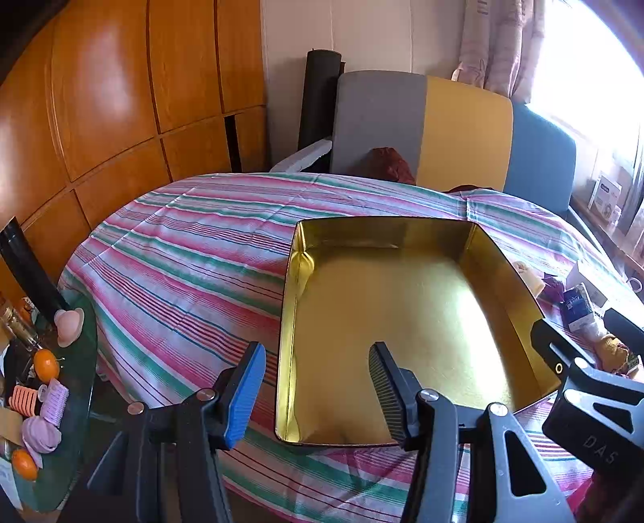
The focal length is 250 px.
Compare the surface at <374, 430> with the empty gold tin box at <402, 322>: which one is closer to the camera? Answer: The surface at <374, 430>
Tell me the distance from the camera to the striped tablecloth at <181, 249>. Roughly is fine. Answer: 391 mm
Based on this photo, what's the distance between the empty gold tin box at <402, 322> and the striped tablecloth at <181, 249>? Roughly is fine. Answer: 375 mm
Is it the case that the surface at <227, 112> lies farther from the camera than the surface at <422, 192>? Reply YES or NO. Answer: YES
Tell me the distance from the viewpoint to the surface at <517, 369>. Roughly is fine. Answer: 195 mm
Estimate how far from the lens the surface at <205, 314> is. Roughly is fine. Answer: 283 mm
